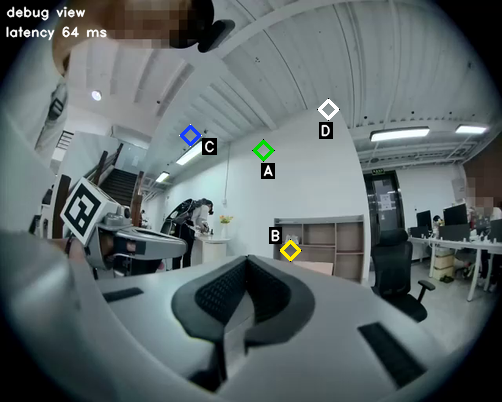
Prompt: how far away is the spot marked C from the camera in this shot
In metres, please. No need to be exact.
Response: around 2.1m

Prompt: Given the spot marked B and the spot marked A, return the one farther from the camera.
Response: the spot marked A

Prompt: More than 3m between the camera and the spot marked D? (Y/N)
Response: N

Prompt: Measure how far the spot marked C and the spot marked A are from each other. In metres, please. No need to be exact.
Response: around 1.6m

